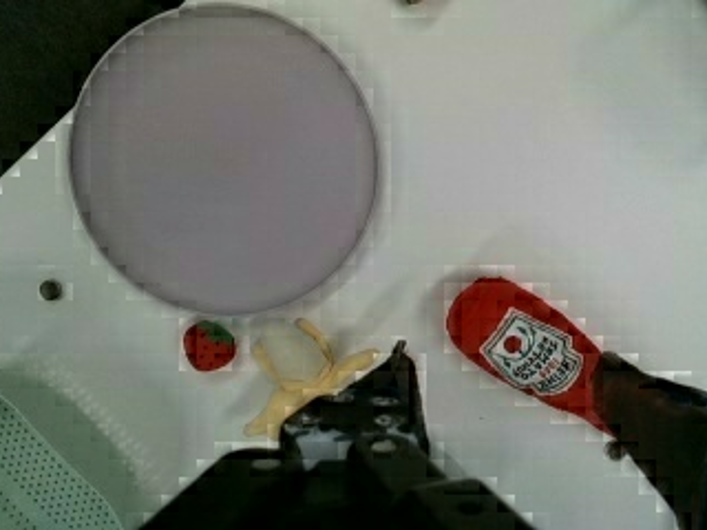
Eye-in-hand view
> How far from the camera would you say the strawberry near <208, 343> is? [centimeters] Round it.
56 centimeters
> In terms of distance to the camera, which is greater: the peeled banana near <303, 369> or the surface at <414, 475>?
the peeled banana near <303, 369>
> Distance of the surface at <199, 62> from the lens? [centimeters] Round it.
51 centimeters
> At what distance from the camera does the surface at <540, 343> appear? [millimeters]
517 millimeters
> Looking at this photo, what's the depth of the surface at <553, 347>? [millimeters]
516 millimeters
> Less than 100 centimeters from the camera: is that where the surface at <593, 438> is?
yes
